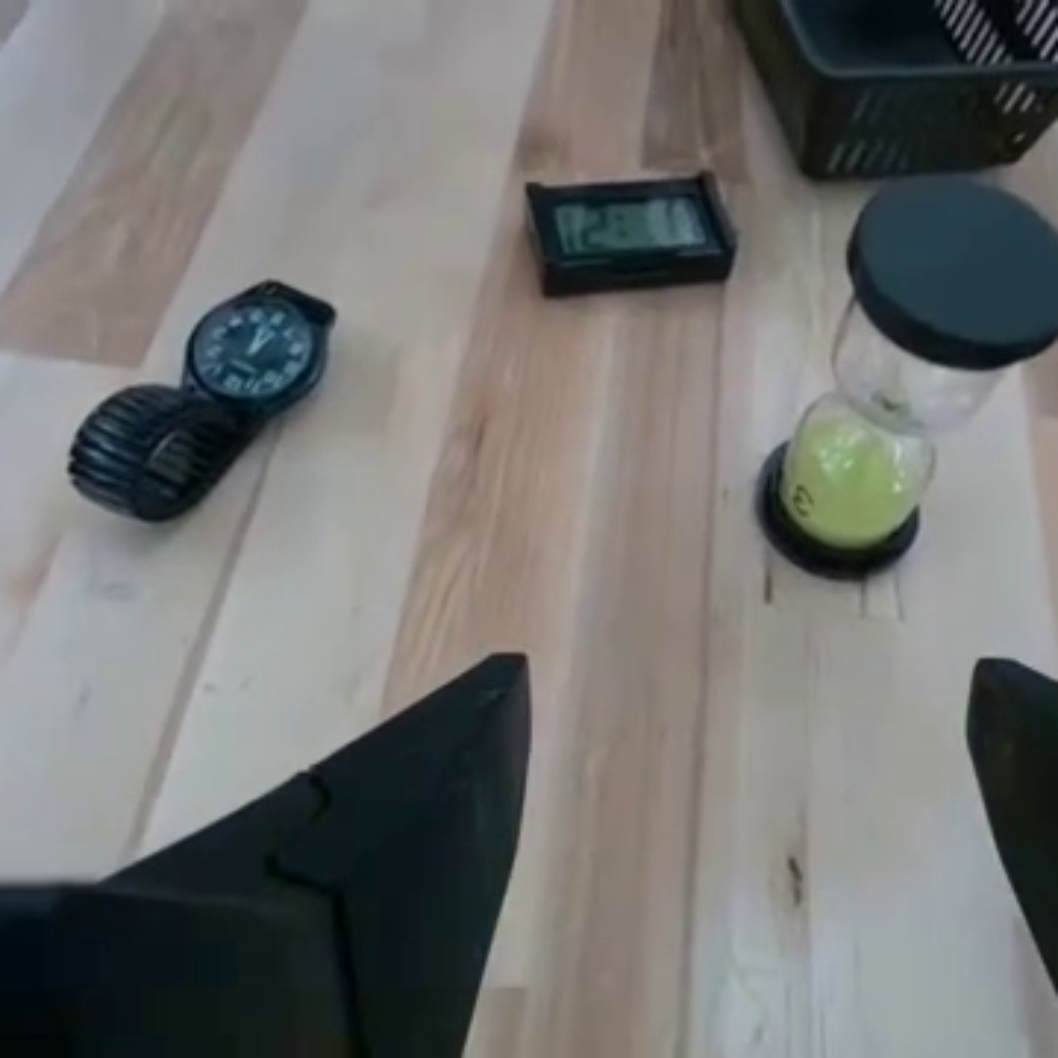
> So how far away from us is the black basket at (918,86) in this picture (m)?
0.303 m
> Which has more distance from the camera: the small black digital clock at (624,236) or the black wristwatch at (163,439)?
the small black digital clock
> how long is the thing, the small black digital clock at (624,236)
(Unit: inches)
2.5 in
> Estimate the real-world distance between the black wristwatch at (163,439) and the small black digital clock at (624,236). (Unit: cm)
14.7 cm
